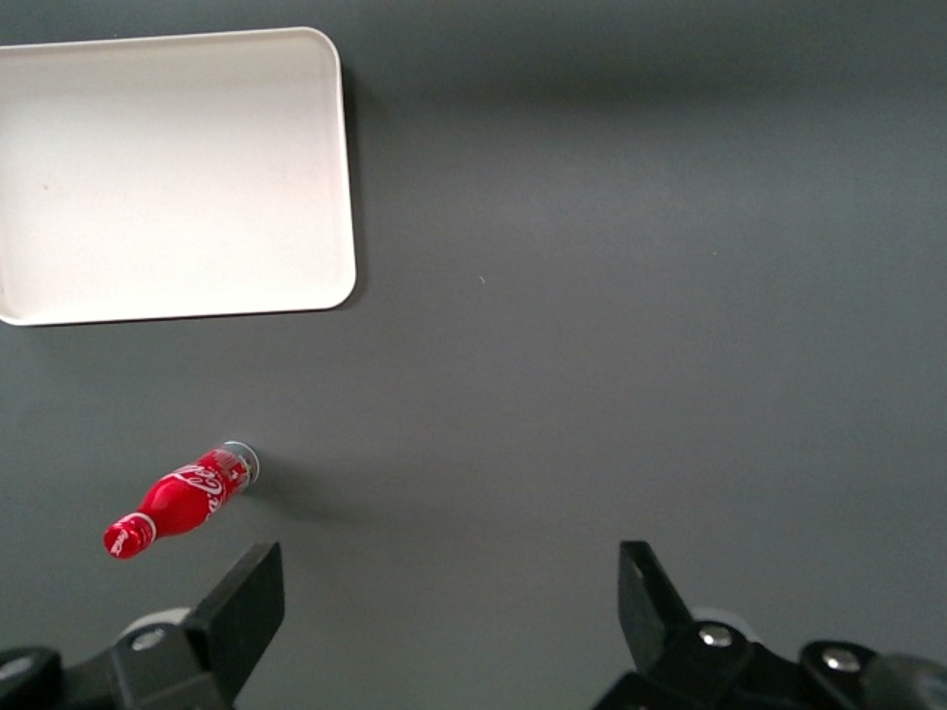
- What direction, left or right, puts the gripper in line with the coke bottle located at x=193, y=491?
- Left.
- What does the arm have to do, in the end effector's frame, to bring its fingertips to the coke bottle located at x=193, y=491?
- 0.236 metres to the left / 0.103 metres down / 0.314 metres forward.
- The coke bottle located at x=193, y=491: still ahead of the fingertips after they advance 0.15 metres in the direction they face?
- Yes.
